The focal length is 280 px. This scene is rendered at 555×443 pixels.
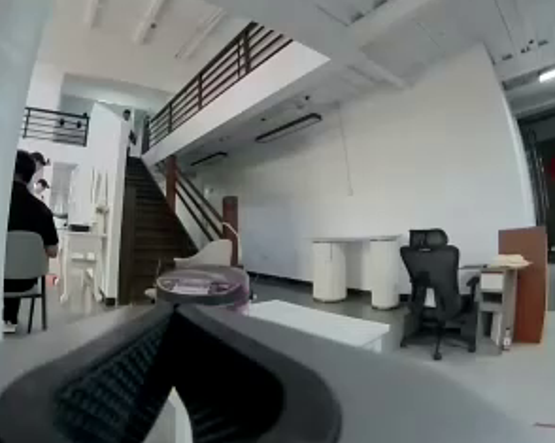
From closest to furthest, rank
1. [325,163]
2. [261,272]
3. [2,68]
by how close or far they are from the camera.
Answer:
[2,68] < [325,163] < [261,272]

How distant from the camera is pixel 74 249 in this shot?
257.6cm

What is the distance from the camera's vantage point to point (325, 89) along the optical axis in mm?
3450

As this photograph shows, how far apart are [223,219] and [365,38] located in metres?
2.583

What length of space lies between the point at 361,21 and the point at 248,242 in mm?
3878

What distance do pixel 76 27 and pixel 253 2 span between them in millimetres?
6183

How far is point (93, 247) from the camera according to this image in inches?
106.40

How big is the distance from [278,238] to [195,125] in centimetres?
228.9

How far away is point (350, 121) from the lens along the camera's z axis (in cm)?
374.4

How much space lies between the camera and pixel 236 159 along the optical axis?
210.58 inches

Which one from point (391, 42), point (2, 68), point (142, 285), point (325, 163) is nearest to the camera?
point (2, 68)

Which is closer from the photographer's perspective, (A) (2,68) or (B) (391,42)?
(A) (2,68)

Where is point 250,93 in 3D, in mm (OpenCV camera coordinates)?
(-277, -1565, 3284)

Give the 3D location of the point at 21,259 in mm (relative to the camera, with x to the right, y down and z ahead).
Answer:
(-1284, 264, 1095)

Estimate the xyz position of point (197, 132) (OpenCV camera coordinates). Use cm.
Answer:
(-125.0, -142.6, 430.2)

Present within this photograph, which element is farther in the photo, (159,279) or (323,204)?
(323,204)

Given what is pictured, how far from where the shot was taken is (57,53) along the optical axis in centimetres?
442.8

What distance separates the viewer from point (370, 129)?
3.551m

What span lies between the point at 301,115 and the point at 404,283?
8.486ft

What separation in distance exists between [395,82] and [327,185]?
62.70 inches

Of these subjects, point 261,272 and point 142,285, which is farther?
point 261,272

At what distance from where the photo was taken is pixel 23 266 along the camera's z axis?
111.5 centimetres

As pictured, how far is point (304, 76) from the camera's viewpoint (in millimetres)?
2691
